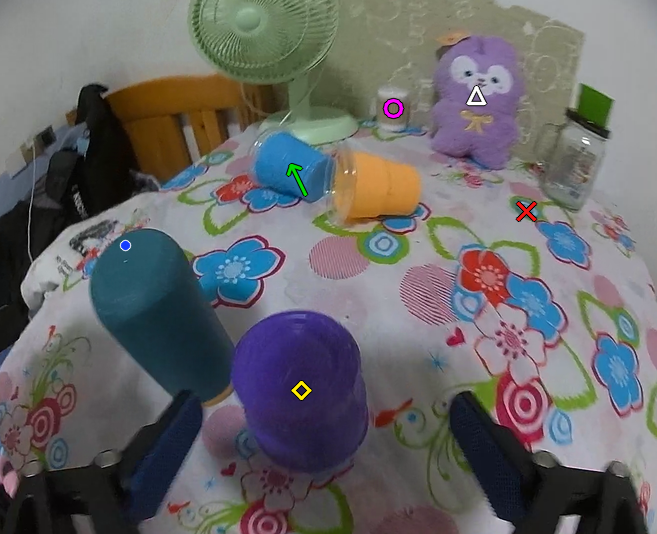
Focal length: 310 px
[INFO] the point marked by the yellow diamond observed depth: 4 in.
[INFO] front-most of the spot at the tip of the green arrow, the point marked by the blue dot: The point marked by the blue dot.
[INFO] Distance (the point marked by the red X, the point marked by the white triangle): 7 in.
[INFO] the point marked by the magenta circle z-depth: 18 in.
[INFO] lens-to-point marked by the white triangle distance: 14 in.
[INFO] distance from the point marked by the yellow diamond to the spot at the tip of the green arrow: 10 in.
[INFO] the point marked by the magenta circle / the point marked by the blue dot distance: 19 in.
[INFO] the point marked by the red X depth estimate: 13 in.
